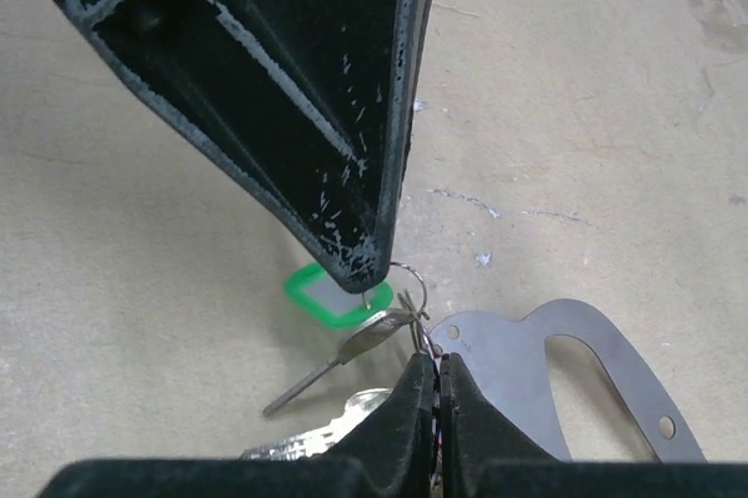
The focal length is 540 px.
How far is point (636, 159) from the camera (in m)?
0.24
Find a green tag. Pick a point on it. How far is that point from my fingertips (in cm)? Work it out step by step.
Where the fingertips would meet: pixel (436, 364), depth ≈ 15.0 cm
Green tag: pixel (331, 305), depth ≈ 17.1 cm
Ahead = object depth − fingertip depth = 17.1 − 15.0 = 2.1 cm
Right of the fingertips ≈ -3.3 cm
Down from the fingertips ≈ -1.6 cm
Total distance = √(ahead² + right² + down²) = √(2.1² + (-3.3)² + (-1.6)²) = 4.2 cm
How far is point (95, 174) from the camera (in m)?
0.17
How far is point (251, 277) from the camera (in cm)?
17.6
